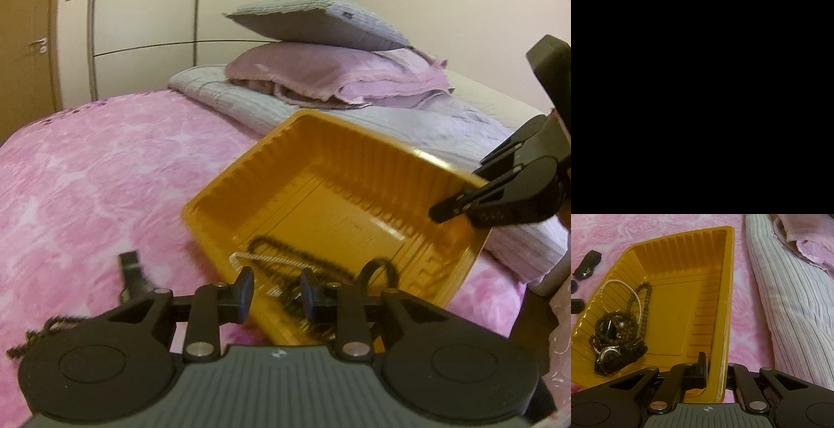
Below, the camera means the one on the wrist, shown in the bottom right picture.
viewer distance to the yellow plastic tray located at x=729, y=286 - 0.15 meters
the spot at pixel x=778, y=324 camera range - 0.26 meters
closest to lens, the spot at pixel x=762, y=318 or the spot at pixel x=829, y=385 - The spot at pixel x=829, y=385
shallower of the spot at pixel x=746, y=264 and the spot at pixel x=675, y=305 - The spot at pixel x=675, y=305
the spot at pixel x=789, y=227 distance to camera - 0.38 meters
